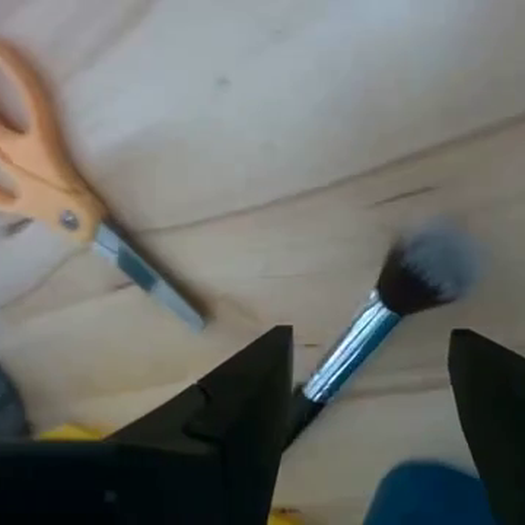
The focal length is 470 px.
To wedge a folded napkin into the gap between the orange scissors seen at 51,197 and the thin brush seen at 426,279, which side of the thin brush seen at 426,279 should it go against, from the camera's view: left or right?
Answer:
left
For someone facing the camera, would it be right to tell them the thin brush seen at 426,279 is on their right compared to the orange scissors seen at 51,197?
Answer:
no
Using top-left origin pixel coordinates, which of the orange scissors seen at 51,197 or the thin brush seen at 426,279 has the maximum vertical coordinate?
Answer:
the thin brush
